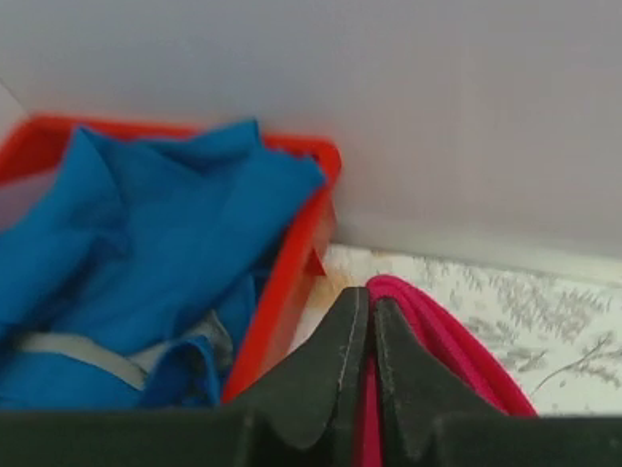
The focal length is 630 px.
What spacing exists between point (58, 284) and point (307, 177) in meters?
0.17

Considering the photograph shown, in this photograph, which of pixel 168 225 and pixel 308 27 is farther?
pixel 168 225

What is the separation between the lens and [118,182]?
47.6cm

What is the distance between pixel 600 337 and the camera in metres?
0.39

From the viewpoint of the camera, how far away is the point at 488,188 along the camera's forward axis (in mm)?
428

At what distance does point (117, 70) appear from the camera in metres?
0.47

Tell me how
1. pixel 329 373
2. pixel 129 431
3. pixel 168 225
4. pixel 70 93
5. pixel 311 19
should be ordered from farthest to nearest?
1. pixel 70 93
2. pixel 168 225
3. pixel 311 19
4. pixel 329 373
5. pixel 129 431

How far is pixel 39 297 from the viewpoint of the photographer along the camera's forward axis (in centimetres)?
40.4

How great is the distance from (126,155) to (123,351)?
16.5 centimetres

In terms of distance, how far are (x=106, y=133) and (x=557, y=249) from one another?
36.1 centimetres

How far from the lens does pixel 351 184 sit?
0.48m

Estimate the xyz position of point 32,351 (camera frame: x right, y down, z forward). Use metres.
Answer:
(-0.166, 0.071, 0.391)

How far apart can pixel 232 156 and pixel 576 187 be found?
24.0 centimetres

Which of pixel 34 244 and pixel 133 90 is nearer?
pixel 34 244

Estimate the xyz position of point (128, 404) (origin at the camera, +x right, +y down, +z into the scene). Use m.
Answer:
(-0.098, 0.093, 0.351)

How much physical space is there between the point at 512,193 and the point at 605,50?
0.13 meters

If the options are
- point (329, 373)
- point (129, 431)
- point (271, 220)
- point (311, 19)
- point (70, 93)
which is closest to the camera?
point (129, 431)

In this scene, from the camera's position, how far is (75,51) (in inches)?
18.41

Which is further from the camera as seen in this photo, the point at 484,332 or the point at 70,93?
the point at 70,93

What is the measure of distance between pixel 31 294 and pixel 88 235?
5.3cm

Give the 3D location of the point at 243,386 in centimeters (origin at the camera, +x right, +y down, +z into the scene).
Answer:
(-3.7, 8.6, 35.5)

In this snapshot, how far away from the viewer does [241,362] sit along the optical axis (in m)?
0.36

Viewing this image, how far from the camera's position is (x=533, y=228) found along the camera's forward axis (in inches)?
17.43
